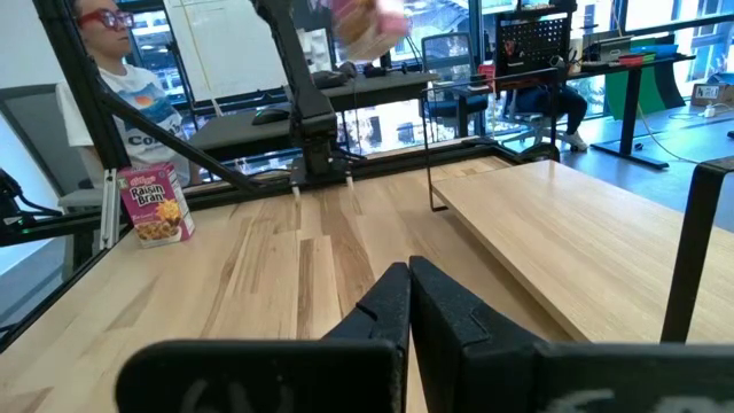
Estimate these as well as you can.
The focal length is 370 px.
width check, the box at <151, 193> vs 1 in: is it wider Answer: Yes.
